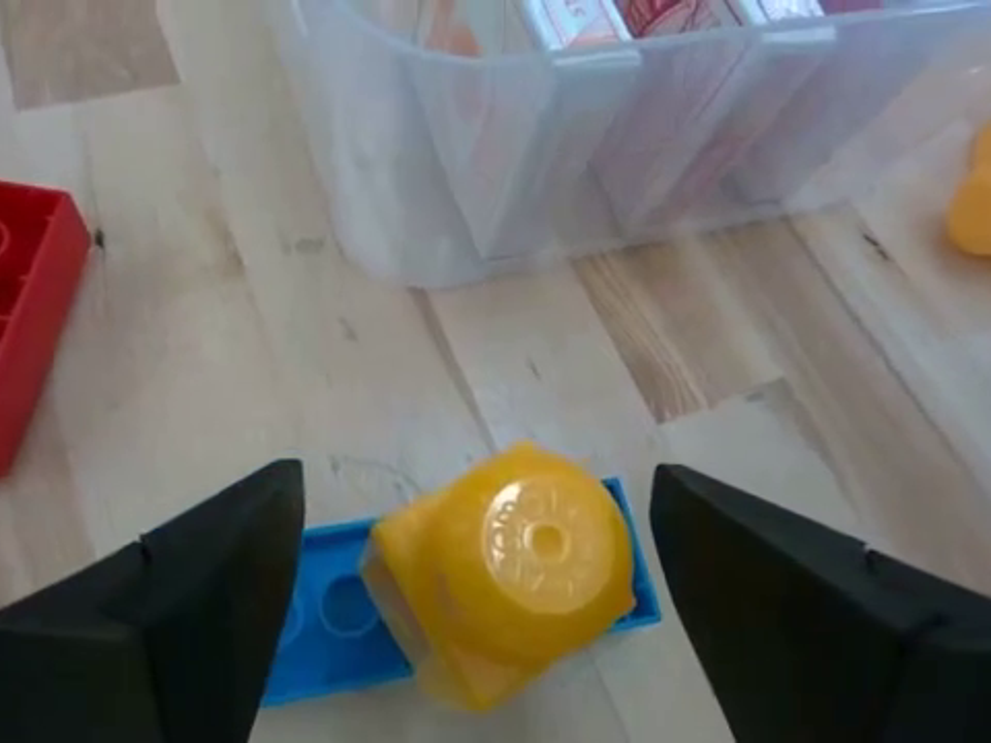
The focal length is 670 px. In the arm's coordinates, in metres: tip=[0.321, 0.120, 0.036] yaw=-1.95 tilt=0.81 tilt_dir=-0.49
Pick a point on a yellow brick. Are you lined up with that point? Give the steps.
Yellow brick: at (510, 556)
Where the gripper would land, going straight down: (482, 488)
Error right in the image ~ 0.000 m
Error up in the image ~ -0.014 m
Image right, in the arm's axes = (cos(yaw), sin(yaw)) = (cos(-1.95), sin(-1.95)) = (-0.370, -0.929)
Image up, in the arm's axes = (-sin(yaw), cos(yaw)) = (0.929, -0.370)
Move = error right * image right + error up * image up = 0.000 * (-0.370, -0.929) + (-0.014) * (0.929, -0.370) = (-0.013, 0.005) m
New position = tip + move = (0.321, 0.120) + (-0.013, 0.005) = (0.308, 0.125) m
Distance to move = sqrt((-0.013)**2 + 0.005**2) = 0.014 m
Lined up (within 0.02 m)? 0.014 < 0.02, so yes
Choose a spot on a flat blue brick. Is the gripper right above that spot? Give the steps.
Flat blue brick: at (335, 618)
Where the gripper would land, going straight down: (482, 488)
Error right in the image ~ -0.022 m
Error up in the image ~ -0.016 m
Image right, in the arm's axes = (cos(yaw), sin(yaw)) = (cos(-1.95), sin(-1.95)) = (-0.370, -0.929)
Image up, in the arm's axes = (-sin(yaw), cos(yaw)) = (0.929, -0.370)
Move = error right * image right + error up * image up = -0.022 * (-0.370, -0.929) + (-0.016) * (0.929, -0.370) = (-0.007, 0.026) m
New position = tip + move = (0.321, 0.120) + (-0.007, 0.026) = (0.314, 0.146) m
Distance to move = sqrt((-0.007)**2 + 0.026**2) = 0.027 m
Lined up (within 0.02 m)? 0.027 >= 0.02, so no
